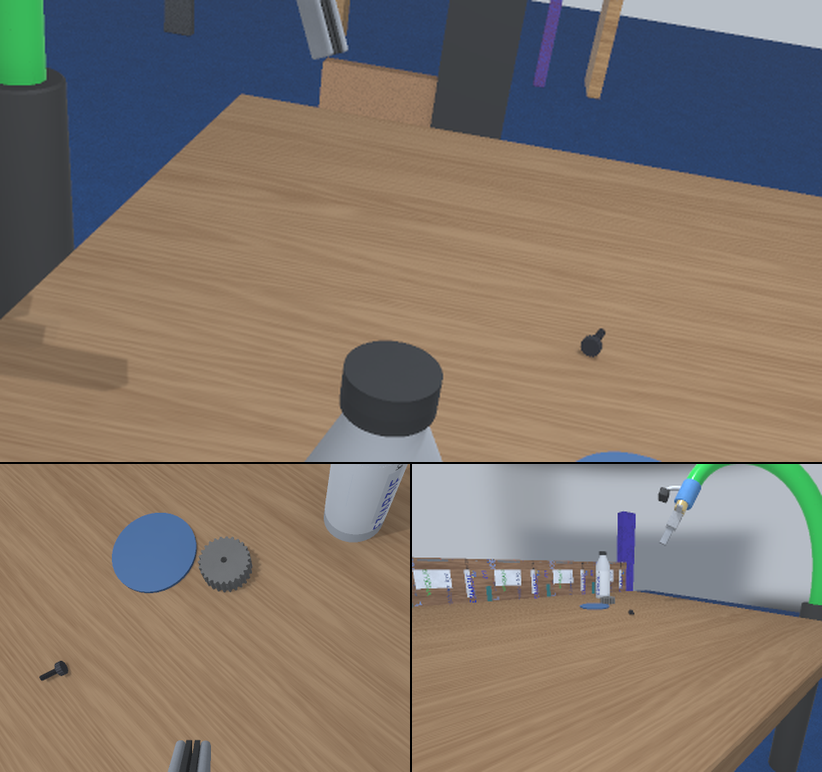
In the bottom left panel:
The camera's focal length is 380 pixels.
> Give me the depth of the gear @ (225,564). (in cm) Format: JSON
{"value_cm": 36.0}
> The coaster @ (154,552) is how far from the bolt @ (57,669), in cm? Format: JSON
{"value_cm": 15.3}
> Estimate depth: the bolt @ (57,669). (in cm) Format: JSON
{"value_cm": 37.3}
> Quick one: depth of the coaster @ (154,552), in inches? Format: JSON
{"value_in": 15.8}
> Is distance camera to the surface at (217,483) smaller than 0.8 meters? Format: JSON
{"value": true}
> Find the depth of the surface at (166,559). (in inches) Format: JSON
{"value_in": 15.6}
